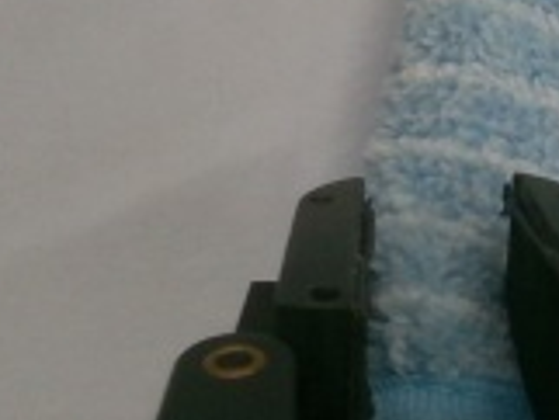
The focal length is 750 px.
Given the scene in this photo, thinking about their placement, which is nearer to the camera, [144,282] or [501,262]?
[501,262]

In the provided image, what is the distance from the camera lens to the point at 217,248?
123 millimetres

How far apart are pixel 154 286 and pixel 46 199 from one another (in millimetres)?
23

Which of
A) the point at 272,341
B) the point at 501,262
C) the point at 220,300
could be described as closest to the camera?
the point at 272,341

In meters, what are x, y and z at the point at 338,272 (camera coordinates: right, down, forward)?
(0.006, 0.006, 0.078)

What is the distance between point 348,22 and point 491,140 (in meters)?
0.045

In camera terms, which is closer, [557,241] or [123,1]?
[557,241]

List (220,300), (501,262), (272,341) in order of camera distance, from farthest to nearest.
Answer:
(220,300) > (501,262) > (272,341)

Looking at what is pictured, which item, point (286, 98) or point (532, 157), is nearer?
point (532, 157)

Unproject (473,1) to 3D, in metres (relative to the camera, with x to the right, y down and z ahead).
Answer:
(0.031, -0.033, 0.116)

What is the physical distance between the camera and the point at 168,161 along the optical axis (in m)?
0.128

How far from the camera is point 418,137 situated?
0.349ft

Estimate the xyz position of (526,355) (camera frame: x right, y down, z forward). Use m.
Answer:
(0.029, 0.017, 0.086)

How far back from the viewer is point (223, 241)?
124 mm

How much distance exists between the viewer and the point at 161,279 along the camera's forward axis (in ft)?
0.397

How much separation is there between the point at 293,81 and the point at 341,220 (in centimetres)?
5.2

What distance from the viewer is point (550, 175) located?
0.357 feet

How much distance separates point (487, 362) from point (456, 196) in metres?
0.024

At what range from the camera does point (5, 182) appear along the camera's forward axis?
126mm

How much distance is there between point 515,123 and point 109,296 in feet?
0.222

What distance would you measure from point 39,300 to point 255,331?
0.170 ft

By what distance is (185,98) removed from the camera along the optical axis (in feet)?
0.435

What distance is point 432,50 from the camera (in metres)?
0.112
